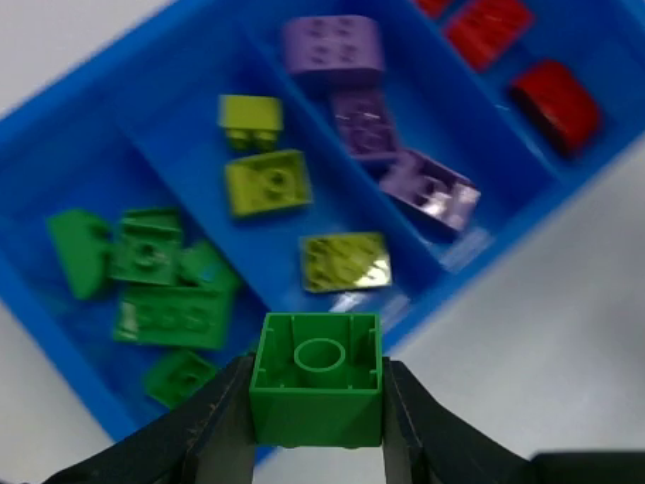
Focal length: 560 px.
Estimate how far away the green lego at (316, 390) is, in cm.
14.7
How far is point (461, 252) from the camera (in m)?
0.344
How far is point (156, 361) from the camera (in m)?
0.317
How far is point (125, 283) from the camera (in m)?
0.307
